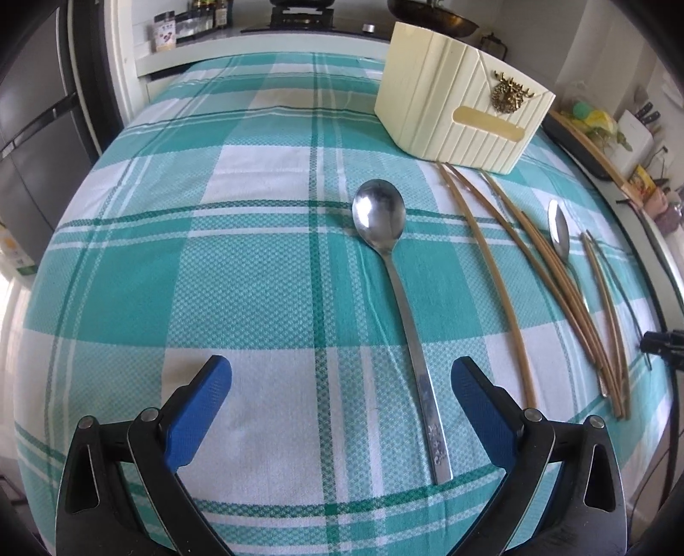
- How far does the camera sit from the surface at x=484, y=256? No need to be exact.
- 17 cm
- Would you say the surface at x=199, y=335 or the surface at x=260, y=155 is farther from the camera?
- the surface at x=260, y=155
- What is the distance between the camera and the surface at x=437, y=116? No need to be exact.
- 18 cm
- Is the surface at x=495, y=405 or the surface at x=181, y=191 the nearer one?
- the surface at x=495, y=405
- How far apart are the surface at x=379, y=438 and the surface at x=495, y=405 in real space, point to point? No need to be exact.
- 6 cm
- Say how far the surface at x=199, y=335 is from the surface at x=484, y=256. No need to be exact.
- 19 cm
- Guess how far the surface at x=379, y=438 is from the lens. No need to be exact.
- 11 cm
